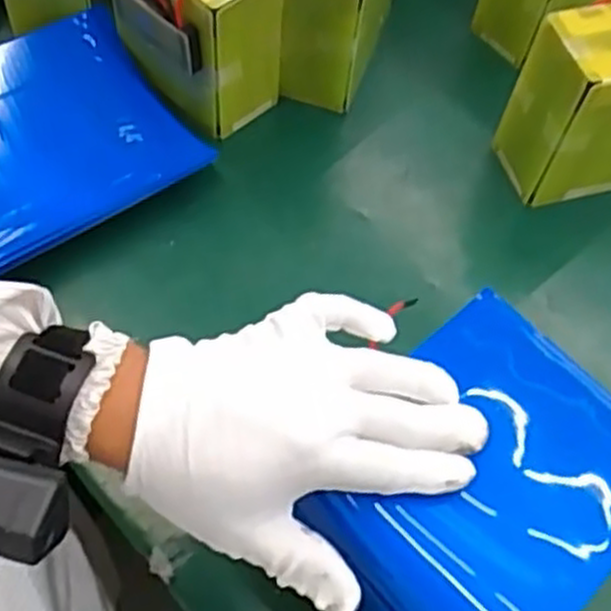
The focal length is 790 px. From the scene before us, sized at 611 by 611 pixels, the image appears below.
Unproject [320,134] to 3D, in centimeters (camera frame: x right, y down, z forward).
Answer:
(1.3, -14.8, 67.4)

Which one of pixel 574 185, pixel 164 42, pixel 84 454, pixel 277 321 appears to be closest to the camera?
pixel 84 454

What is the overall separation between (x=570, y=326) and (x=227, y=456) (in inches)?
13.78

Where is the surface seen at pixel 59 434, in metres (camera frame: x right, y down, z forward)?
(-0.107, 0.055, 0.347)

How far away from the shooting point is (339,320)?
0.396 m

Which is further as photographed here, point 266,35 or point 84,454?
point 266,35

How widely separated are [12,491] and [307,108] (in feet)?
1.490

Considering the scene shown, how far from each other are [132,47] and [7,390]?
0.395 metres

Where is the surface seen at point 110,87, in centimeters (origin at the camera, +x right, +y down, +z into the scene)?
(-16.4, -18.2, 64.0)

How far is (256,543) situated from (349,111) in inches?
16.95

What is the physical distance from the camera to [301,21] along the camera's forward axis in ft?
2.068

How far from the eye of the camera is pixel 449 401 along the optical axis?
0.400m

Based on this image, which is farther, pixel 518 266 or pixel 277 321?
pixel 518 266

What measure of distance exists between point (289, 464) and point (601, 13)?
41.5cm

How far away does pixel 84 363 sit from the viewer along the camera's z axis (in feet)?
1.167

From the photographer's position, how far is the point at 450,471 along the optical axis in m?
0.381

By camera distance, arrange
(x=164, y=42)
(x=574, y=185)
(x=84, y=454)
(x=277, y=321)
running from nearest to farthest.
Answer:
1. (x=84, y=454)
2. (x=277, y=321)
3. (x=164, y=42)
4. (x=574, y=185)

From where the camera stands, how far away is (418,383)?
0.395 metres

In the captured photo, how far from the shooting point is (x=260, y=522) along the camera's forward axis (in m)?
0.355

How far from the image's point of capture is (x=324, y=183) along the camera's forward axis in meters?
0.648

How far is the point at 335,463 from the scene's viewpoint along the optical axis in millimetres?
353

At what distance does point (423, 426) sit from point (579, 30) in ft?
1.079

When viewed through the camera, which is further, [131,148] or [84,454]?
[131,148]
